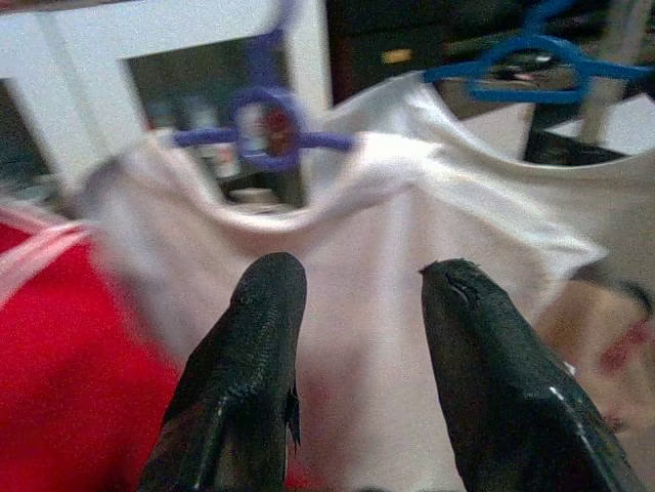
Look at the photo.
Q1. How far away from the viewer does point [322, 205] sit (centimeters)? Round it.
A1. 24

Q2. What depth does the camera see point [524, 352] at (centimeters)? Round it.
A2. 7

Q3. How far away from the viewer does point [424, 176] sit (centimeters)? Round it.
A3. 23

Q4. depth from camera for point [248, 233]
In centimeters, please. Round it.
A4. 27

Q5. point [459, 314] vs point [439, 175], which is further away
A5. point [439, 175]

